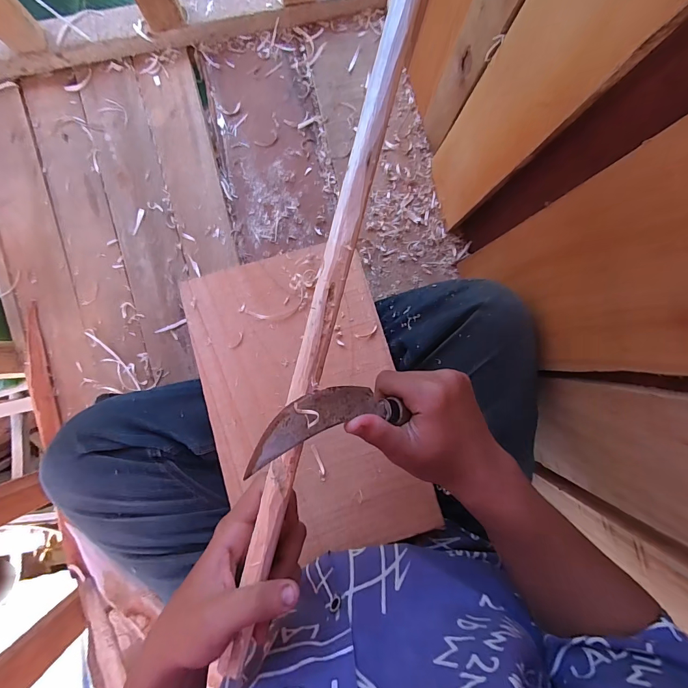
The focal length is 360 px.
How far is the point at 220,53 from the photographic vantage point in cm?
59.2

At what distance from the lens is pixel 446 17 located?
0.441 meters

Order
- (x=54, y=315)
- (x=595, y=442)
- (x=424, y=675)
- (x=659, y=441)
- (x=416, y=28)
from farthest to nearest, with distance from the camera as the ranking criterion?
1. (x=54, y=315)
2. (x=416, y=28)
3. (x=595, y=442)
4. (x=659, y=441)
5. (x=424, y=675)

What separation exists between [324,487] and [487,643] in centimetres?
18.0

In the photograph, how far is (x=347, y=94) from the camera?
0.589 meters

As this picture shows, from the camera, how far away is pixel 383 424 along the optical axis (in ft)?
0.798

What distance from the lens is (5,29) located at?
0.501 metres

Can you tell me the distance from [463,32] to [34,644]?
0.947m

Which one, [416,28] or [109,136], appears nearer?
[416,28]

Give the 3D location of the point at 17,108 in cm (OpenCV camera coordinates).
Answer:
(-51.4, -37.2, 57.2)

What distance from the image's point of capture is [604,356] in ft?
1.058

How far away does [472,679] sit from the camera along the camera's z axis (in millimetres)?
223

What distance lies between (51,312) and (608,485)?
78.4 centimetres

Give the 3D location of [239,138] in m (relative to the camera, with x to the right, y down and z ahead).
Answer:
(-0.170, -0.335, 0.591)

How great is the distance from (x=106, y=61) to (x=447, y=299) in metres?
0.653

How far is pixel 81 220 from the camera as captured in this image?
580mm

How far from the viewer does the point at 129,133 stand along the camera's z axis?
1.908 feet

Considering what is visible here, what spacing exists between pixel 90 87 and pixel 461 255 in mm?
653

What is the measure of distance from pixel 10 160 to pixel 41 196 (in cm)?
7.0

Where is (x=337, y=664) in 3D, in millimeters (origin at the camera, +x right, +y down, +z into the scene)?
(-4, 219, 250)

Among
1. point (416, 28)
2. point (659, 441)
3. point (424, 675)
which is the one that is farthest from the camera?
point (416, 28)

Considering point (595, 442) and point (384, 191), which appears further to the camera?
point (384, 191)

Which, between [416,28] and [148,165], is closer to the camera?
[416,28]
